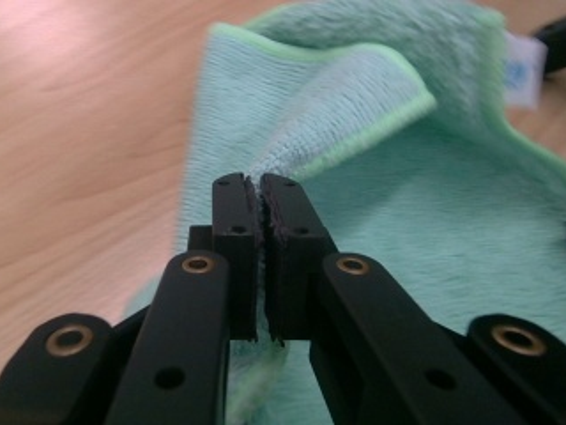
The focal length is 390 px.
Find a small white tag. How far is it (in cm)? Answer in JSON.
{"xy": [524, 62], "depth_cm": 17.8}
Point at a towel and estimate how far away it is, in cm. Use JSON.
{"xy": [349, 101], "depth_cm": 13.5}
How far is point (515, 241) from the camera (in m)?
0.14
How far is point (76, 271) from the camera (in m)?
0.14
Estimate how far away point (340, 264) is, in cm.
7.6
